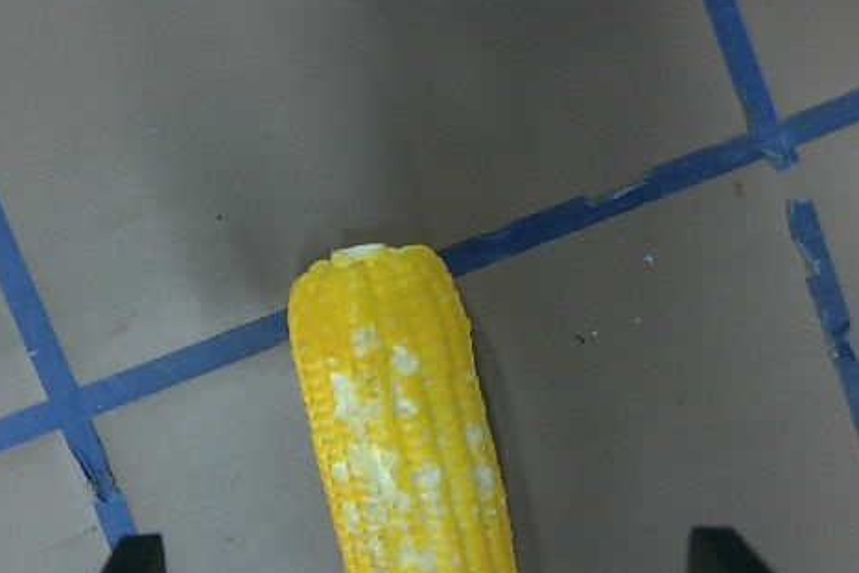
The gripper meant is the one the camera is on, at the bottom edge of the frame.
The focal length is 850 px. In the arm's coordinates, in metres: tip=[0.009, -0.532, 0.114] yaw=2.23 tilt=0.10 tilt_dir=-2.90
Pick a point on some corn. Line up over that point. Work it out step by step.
Corn: at (404, 446)
Where the gripper would land: (393, 459)
Error right in the image ≈ 0.002 m
Error up in the image ≈ 0.003 m
Image right, in the arm's axes = (cos(yaw), sin(yaw)) = (cos(2.23), sin(2.23)) = (-0.612, 0.790)
Image up, in the arm's axes = (-sin(yaw), cos(yaw)) = (-0.790, -0.612)
Move = error right × image right + error up × image up = 0.002 × (-0.612, 0.790) + 0.003 × (-0.790, -0.612) = (-0.004, 0.000) m
Target = tip + move = (0.009, -0.532) + (-0.004, 0.000) = (0.005, -0.532) m
Length of the move = √((-0.004)² + 0.000²) = 0.004 m
Lined up already (within 0.02 m)? 0.004 < 0.02, so yes
